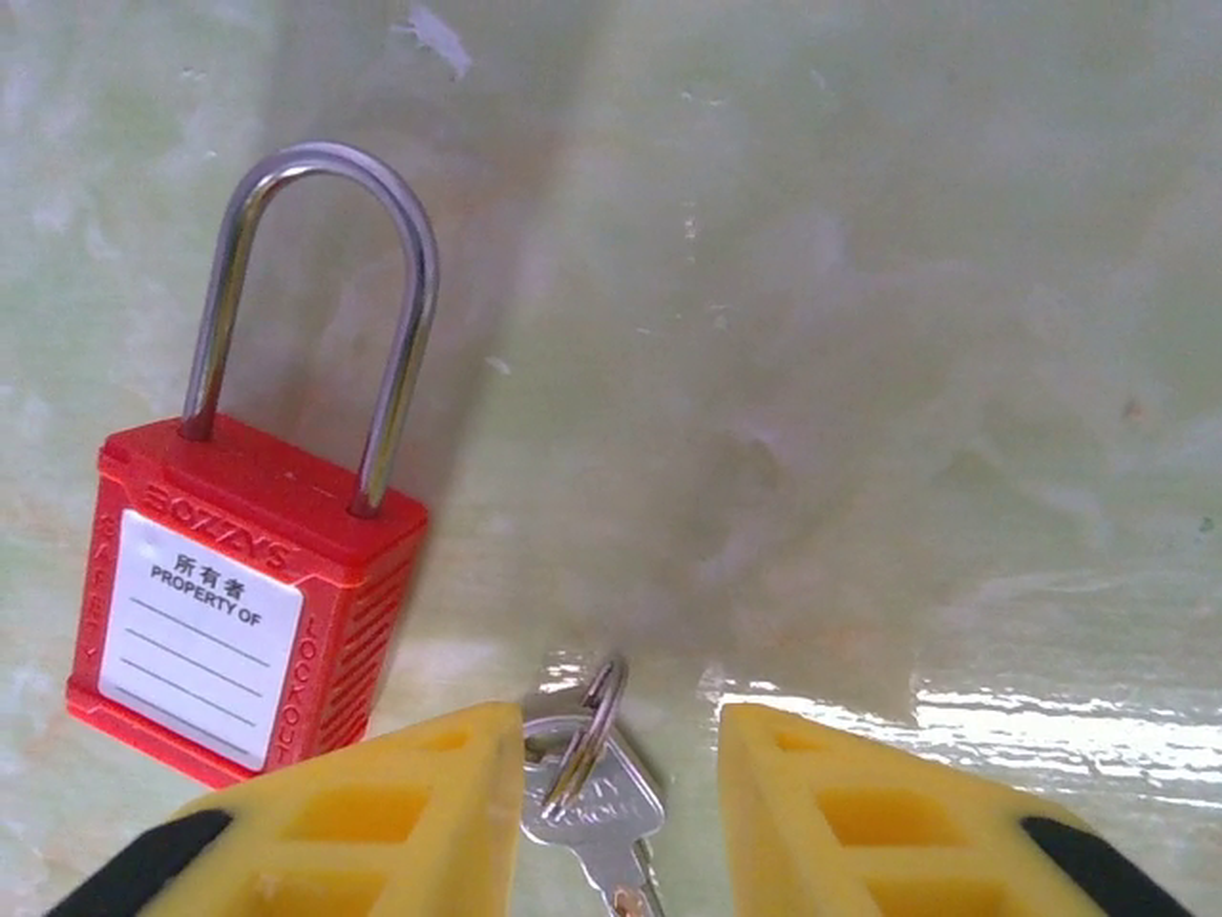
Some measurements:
* **camera range to the white label:** 98mm.
* **the red plastic steel-shackled padlock est. width:** 38mm.
* **the red plastic steel-shackled padlock distance from viewpoint:** 94mm.
* **length (the red plastic steel-shackled padlock):** 87mm.
